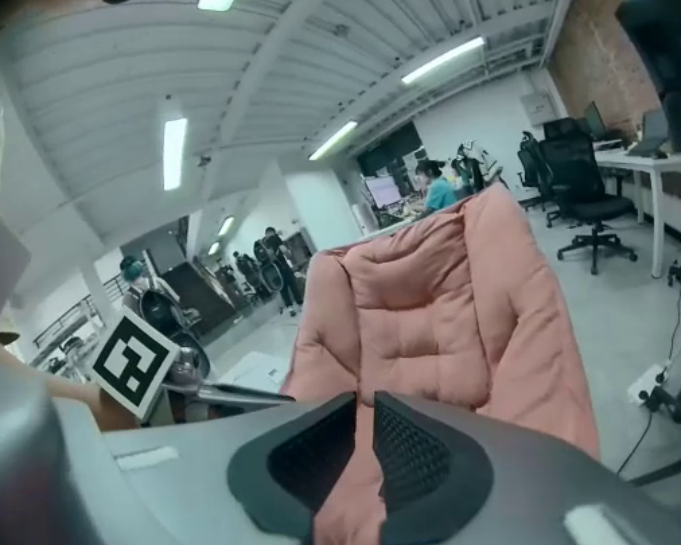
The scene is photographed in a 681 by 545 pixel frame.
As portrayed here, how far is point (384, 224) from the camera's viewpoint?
2033mm

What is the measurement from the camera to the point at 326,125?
3.554 metres

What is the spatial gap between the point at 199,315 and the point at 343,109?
5.501 meters

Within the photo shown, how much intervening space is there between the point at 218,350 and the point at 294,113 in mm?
4230

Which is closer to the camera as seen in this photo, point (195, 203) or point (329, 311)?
point (329, 311)

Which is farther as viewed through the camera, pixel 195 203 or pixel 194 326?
pixel 194 326

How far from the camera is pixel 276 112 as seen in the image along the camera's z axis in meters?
2.560

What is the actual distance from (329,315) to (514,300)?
18.69 inches

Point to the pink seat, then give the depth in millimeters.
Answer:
(425, 306), 518 millimeters

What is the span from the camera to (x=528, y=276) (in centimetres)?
27.1

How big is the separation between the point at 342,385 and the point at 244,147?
3.799 metres

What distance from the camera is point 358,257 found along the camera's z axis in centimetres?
61.2

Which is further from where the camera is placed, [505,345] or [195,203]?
[195,203]

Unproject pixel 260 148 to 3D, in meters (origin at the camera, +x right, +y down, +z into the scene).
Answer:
(-1.452, -2.212, 3.331)

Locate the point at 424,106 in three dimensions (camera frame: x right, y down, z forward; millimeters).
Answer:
(1560, -3355, 3300)

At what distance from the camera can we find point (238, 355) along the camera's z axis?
2.930 meters

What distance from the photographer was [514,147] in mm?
2825

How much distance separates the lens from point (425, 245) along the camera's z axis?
1.614ft
